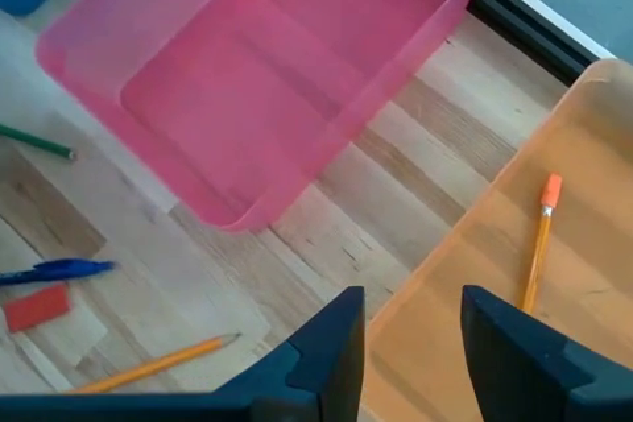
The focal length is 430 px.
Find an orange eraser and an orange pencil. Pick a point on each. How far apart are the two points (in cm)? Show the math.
Orange eraser: pixel (40, 307), depth ~ 30.7 cm
Orange pencil: pixel (162, 363), depth ~ 30.1 cm
Gap across the image ~ 10.0 cm
Depth gap = 30.7 - 30.1 = 0.6 cm
Distance = sqrt(gap across the image**2 + depth gap**2) = sqrt(10.0**2 + 0.6**2) = 10.0 cm
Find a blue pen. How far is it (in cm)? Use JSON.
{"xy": [62, 269], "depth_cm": 31.1}
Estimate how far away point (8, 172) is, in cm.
33.1
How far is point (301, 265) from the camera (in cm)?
31.2
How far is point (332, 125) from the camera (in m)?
0.273
